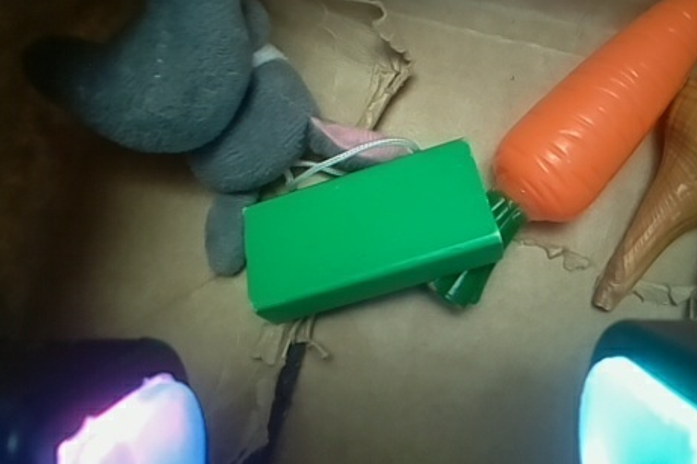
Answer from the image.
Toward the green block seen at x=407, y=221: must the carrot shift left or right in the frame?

left

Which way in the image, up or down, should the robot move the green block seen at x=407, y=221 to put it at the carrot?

up

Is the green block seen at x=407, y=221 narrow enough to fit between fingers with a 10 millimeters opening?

no

